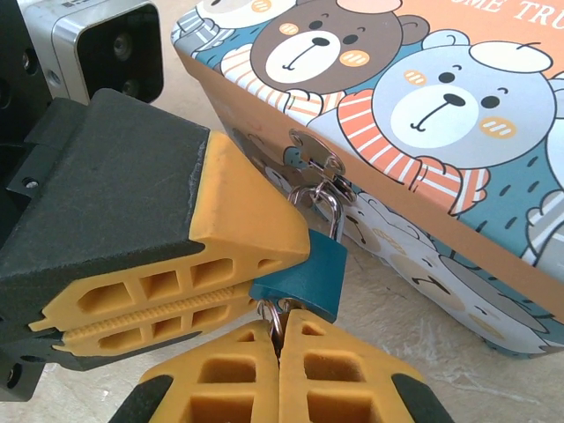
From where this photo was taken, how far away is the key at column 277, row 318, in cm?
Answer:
about 8.8 cm
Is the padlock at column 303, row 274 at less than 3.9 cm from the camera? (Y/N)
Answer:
N
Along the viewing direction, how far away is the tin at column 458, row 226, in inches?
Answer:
about 3.1 in
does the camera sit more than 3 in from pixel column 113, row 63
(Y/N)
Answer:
Y
